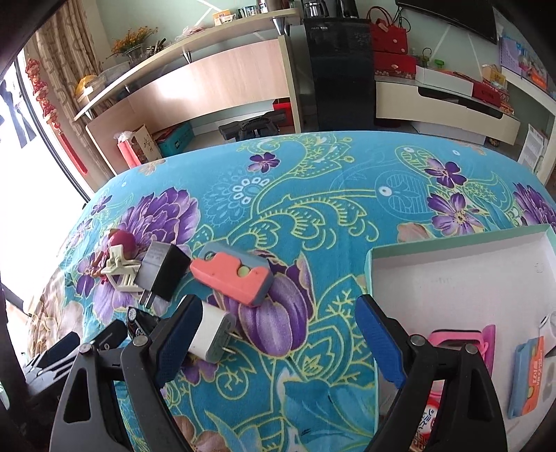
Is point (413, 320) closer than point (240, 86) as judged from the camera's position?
Yes

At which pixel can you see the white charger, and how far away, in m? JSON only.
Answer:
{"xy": [214, 329], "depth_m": 0.135}

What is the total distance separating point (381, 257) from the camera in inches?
5.76

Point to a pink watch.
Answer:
[455,342]

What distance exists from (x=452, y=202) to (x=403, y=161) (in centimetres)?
8.4

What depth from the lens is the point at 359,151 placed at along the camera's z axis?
0.25m

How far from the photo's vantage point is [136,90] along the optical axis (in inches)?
39.92

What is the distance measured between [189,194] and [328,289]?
0.22m

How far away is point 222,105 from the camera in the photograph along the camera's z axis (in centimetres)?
116.1

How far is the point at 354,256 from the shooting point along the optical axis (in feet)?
0.57

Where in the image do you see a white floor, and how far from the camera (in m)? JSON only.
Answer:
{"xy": [452, 275], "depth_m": 0.136}

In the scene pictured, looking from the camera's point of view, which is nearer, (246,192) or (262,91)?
(246,192)

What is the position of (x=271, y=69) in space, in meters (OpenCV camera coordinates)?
(-0.034, -0.980, 0.940)

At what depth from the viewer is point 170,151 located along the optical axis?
1275 mm

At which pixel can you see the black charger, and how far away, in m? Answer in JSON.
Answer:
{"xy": [163, 271], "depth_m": 0.175}

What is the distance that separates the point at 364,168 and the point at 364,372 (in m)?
0.21

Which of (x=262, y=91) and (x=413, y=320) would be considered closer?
(x=413, y=320)

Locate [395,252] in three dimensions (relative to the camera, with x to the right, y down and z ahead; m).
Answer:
(0.089, 0.010, 0.142)

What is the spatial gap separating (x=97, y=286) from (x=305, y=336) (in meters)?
0.28

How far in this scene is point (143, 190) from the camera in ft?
1.04

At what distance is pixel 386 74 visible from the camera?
86.3cm
